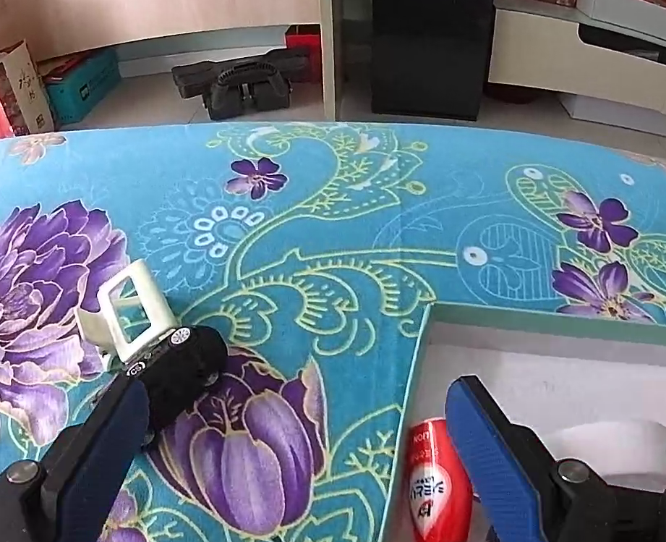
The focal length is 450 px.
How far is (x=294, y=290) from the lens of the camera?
24.5 cm

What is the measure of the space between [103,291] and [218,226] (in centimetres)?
8.8

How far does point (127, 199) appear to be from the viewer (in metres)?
0.302

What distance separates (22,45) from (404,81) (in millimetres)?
1178

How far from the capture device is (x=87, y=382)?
0.204 m

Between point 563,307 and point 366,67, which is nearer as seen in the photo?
point 563,307

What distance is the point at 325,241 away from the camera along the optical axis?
266 mm

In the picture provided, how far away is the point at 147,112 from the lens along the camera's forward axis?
1.281 m

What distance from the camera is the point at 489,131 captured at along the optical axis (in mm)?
351

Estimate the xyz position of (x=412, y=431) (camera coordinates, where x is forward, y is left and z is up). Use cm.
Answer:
(17.1, -3.3, -6.5)

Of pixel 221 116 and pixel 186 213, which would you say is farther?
pixel 221 116

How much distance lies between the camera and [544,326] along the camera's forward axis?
0.199m

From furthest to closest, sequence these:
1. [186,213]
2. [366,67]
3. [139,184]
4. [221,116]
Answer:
[366,67] > [221,116] > [139,184] > [186,213]

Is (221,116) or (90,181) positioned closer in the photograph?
(90,181)

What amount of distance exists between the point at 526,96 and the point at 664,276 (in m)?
1.239

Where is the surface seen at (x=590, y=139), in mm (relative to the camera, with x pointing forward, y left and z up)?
(1179, -815, 403)

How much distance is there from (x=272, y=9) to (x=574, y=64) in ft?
3.022

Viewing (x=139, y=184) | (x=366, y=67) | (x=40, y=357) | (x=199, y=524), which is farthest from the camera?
(x=366, y=67)

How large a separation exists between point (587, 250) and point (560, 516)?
0.775 ft

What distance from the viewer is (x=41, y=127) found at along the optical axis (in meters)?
1.175

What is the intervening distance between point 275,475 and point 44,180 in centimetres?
32.4

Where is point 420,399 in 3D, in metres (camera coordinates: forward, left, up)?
(0.199, -0.042, -0.060)

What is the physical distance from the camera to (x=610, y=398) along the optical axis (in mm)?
191
